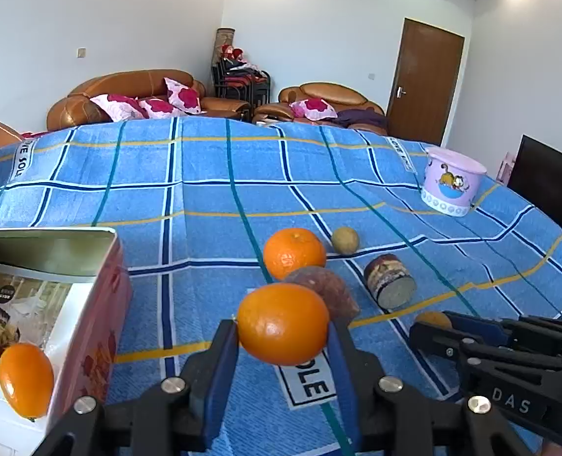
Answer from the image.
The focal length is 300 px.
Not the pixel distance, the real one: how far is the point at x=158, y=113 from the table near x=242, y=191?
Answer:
around 88.5 inches
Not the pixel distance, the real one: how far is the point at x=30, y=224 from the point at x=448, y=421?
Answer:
around 14.2 inches
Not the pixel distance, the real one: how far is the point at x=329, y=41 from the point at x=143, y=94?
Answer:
around 101.8 inches
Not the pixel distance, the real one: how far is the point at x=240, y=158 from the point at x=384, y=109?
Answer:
around 157.9 inches
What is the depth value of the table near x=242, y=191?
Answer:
around 14.0 inches
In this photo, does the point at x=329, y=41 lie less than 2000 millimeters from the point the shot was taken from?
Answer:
no
